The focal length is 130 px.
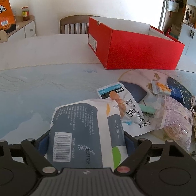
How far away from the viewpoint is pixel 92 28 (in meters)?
0.374

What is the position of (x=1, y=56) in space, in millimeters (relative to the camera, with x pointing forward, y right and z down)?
(352, -352, -160)

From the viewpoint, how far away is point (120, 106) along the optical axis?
0.210 metres

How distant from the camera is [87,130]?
5.08 inches

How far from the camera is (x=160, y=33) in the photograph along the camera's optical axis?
41.8 centimetres

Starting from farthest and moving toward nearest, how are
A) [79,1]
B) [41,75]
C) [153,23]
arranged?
[153,23] → [79,1] → [41,75]

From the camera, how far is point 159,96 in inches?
10.73

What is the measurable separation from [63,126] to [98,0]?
3.992 feet

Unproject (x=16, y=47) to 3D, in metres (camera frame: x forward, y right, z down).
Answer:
(0.416, -0.332, -0.217)

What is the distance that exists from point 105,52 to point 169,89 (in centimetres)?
18.2

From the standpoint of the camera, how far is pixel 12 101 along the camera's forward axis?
0.697 feet

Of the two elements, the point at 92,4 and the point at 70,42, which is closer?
the point at 70,42

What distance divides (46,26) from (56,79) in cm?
103.8

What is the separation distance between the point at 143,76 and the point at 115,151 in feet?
0.859

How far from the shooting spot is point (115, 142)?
0.124m

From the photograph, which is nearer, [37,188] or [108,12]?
[37,188]

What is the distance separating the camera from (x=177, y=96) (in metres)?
0.264
